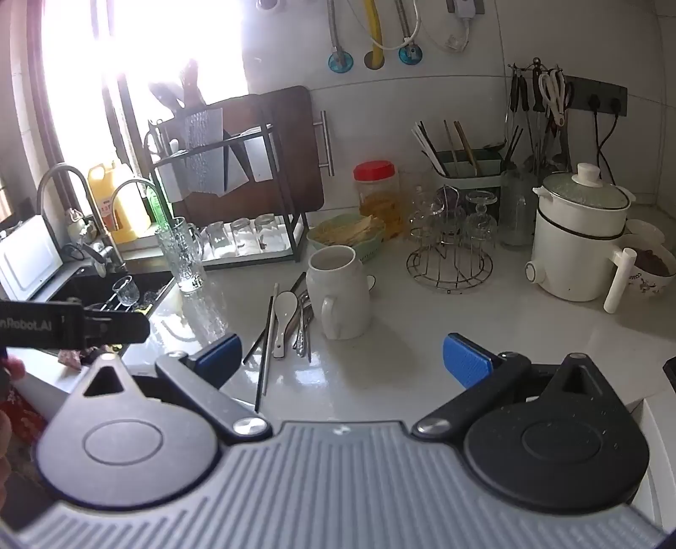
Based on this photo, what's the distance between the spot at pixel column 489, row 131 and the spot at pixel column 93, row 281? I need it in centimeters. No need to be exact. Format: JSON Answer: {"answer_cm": 131}
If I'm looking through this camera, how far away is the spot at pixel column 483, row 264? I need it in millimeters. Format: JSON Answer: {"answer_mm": 551}
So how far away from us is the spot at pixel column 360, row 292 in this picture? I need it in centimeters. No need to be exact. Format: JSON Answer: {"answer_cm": 44}
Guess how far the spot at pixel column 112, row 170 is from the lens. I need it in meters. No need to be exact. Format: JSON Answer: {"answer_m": 0.79}
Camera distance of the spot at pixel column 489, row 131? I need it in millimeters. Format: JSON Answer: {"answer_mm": 641}
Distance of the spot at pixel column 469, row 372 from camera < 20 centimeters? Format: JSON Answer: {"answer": true}
